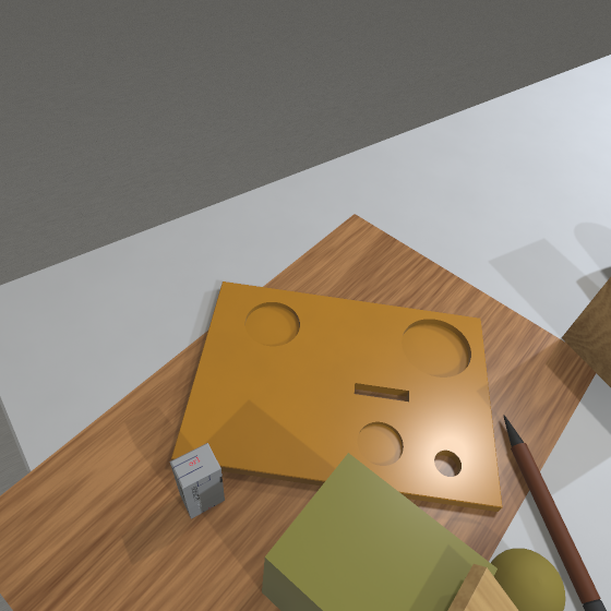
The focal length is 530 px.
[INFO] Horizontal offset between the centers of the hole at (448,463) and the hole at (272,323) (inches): 6 in
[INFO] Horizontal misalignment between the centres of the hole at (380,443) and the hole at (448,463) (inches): 2 in
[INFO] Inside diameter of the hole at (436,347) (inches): 2 in
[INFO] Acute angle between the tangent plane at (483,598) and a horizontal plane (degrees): 36 degrees
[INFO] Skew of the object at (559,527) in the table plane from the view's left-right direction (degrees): 78 degrees
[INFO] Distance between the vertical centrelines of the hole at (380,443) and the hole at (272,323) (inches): 5 in
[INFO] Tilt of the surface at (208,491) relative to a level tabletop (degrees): 90 degrees
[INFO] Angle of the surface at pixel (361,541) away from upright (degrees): 90 degrees
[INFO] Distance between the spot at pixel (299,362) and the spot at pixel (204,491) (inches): 5 in
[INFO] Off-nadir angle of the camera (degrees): 39 degrees
